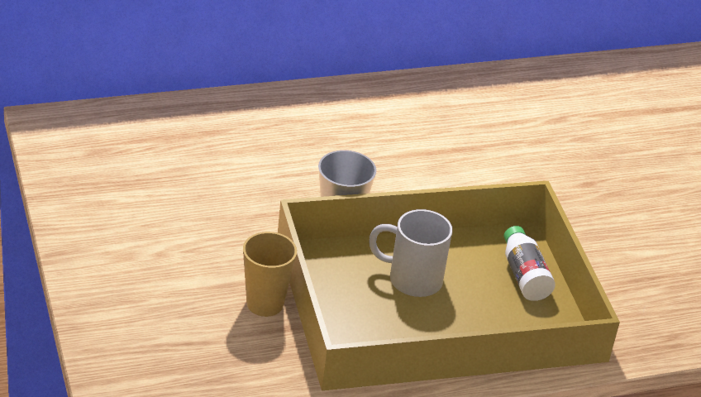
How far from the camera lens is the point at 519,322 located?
228.3 cm

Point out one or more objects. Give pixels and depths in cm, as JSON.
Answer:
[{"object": "bottle", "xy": [528, 265], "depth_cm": 230.8}]

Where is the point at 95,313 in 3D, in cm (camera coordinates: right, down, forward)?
(-34.2, 15.4, 221.7)

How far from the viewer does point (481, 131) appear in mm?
2621

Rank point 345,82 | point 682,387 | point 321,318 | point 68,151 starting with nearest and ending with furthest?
point 321,318 → point 68,151 → point 345,82 → point 682,387

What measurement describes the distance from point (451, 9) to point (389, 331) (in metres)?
0.67

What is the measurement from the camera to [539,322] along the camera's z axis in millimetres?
2287

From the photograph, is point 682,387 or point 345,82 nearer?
point 345,82

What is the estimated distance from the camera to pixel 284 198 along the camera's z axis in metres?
2.44

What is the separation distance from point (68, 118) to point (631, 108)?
911 mm

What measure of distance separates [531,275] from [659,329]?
0.636ft

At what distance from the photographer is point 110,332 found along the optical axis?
2192mm

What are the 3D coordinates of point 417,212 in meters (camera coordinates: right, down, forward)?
(0.092, 0.020, 2.299)

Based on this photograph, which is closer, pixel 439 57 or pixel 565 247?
pixel 565 247

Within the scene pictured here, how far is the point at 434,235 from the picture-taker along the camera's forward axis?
2.32 m

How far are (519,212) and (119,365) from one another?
2.130 ft

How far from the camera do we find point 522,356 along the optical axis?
219.5 centimetres

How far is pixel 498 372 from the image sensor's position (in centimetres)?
220.5
